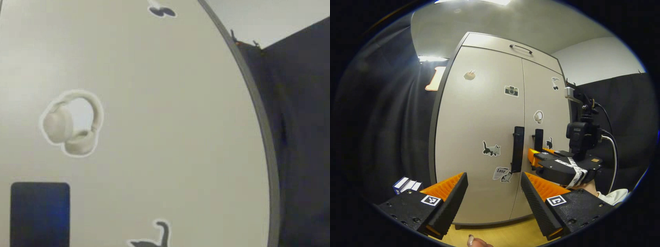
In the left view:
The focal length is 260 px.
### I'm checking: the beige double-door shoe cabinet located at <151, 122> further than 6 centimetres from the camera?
yes

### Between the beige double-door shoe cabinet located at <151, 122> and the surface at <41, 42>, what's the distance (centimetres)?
about 8.4 centimetres

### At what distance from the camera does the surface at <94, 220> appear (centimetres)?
about 10.2 centimetres

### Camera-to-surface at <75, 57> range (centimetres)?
about 13.9 centimetres

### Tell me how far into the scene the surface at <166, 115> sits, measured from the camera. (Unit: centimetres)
about 15.1 centimetres

